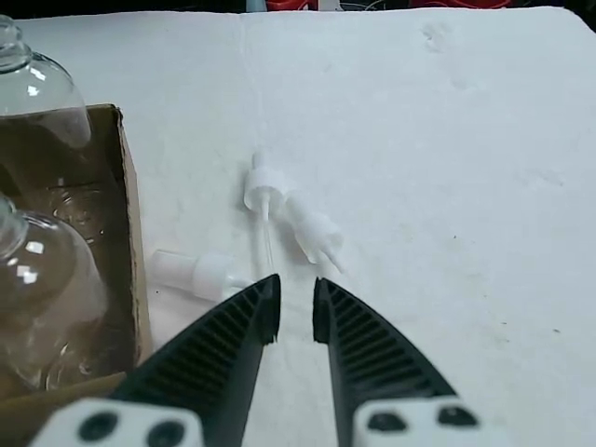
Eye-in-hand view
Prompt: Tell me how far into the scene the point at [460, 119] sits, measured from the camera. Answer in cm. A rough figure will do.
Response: 34 cm

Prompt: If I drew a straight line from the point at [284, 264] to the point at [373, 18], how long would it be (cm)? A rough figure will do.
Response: 31 cm

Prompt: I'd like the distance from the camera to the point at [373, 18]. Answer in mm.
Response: 426 mm

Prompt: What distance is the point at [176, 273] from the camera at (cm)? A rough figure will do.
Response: 22 cm

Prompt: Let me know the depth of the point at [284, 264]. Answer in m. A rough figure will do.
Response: 0.24 m

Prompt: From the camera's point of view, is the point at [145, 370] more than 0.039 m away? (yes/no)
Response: Yes

